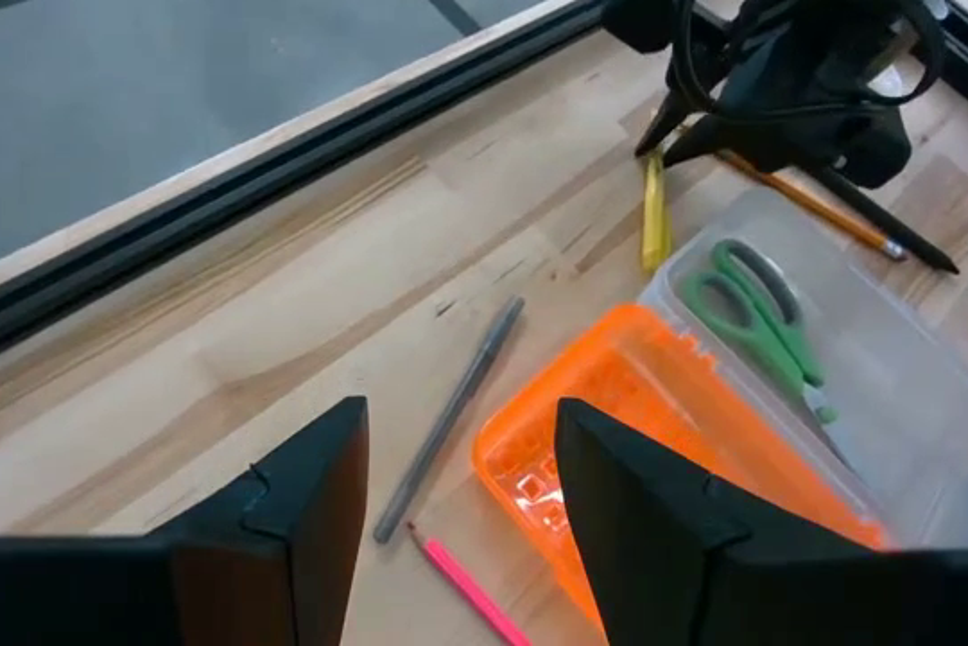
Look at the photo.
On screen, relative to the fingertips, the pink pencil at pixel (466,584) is lower.
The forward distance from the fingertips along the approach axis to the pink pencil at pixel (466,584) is 115 mm.
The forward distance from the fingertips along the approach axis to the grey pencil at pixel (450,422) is 170 mm.
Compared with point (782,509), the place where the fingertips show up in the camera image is higher.
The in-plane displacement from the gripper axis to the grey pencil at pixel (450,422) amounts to 6 mm to the right and 93 mm down.
